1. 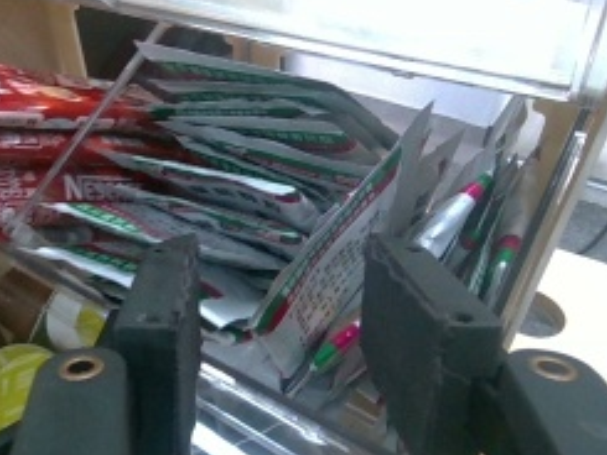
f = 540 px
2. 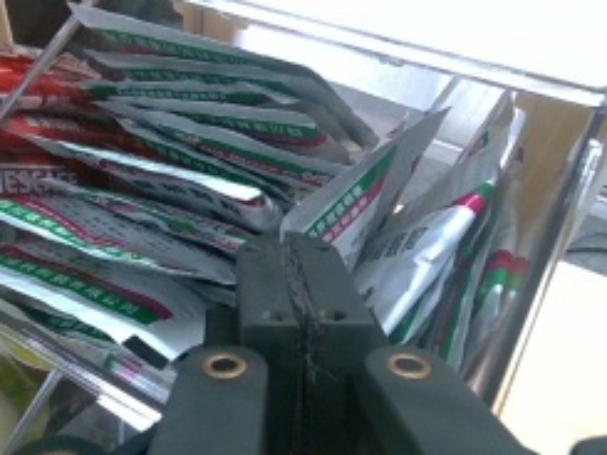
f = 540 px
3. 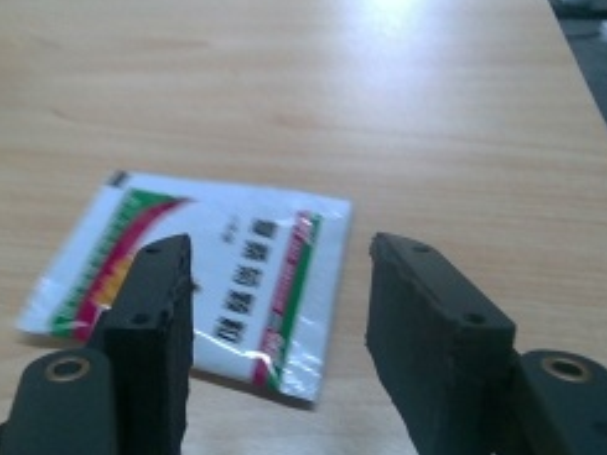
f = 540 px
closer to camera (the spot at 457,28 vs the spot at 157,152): the spot at 157,152
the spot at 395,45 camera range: 9.5 inches
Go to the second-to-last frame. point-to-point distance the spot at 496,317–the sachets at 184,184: 2.8 inches
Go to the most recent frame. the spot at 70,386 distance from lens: 2.4 inches
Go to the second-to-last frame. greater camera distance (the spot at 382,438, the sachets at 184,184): the sachets at 184,184
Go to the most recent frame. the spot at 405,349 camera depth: 3.5 inches
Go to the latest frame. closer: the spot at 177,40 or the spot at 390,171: the spot at 390,171
